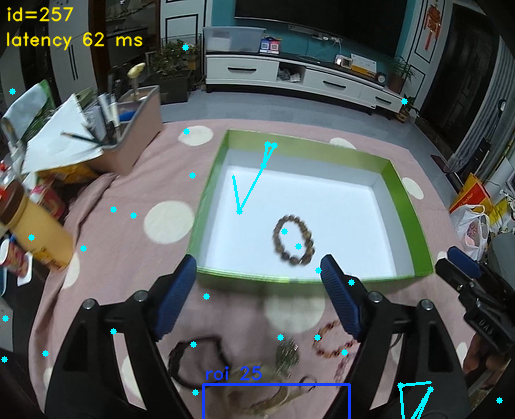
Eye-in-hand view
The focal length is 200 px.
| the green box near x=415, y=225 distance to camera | 20.7 cm |
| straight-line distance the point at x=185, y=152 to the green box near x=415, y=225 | 39.5 cm |
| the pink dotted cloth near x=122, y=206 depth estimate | 25.5 cm |
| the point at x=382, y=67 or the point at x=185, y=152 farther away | The point at x=382, y=67 |
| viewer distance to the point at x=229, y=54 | 124.1 cm |
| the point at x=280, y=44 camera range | 141.9 cm |
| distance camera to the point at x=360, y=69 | 149.1 cm |
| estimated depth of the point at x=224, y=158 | 27.3 cm |
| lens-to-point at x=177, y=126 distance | 39.4 cm |
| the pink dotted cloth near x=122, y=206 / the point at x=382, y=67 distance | 250.8 cm |
